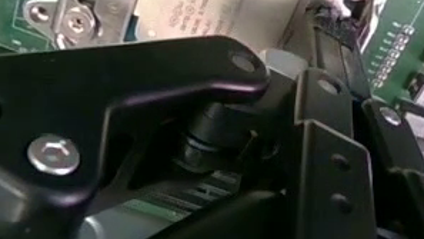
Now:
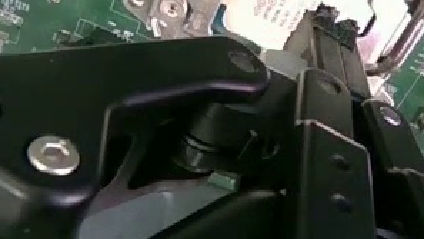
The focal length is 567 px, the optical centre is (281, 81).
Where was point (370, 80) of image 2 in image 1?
hidden
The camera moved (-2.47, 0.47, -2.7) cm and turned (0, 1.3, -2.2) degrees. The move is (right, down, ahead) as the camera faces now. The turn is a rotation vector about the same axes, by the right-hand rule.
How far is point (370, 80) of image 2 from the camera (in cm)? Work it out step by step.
In image 1: hidden, so can't triangulate
Depth ~ 19.7 cm
